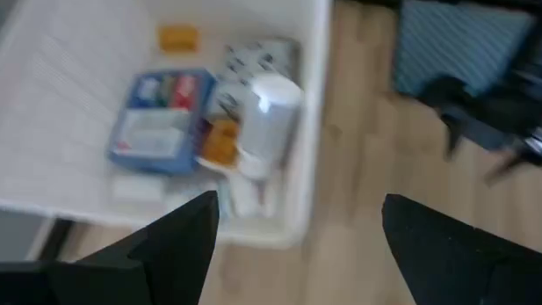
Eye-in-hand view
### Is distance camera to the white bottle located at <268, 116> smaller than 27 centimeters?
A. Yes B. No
B.

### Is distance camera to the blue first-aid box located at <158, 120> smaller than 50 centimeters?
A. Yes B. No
A.

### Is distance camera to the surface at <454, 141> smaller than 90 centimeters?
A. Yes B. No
A.

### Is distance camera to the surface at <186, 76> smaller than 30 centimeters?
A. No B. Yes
A.

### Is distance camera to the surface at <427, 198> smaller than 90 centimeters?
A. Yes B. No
A.

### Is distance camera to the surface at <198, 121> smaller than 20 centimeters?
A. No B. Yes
A.

